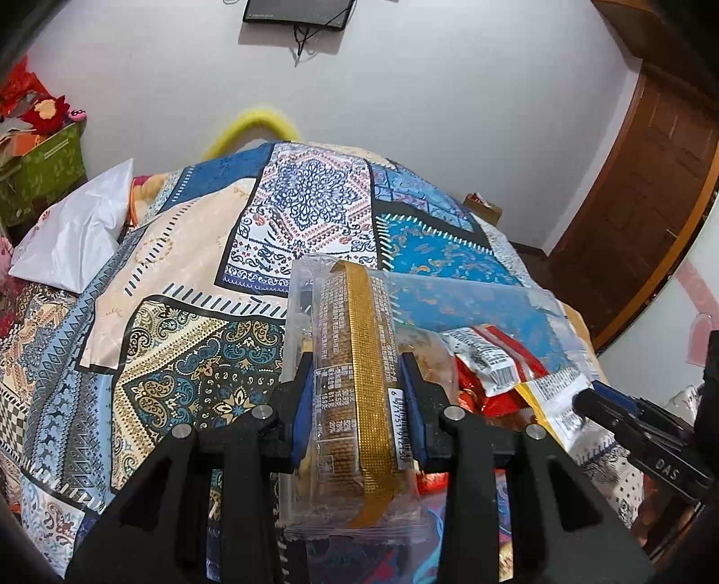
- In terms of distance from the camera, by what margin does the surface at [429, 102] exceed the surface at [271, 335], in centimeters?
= 79.3
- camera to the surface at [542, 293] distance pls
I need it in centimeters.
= 38.3
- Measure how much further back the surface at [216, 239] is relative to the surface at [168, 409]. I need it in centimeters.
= 10.0
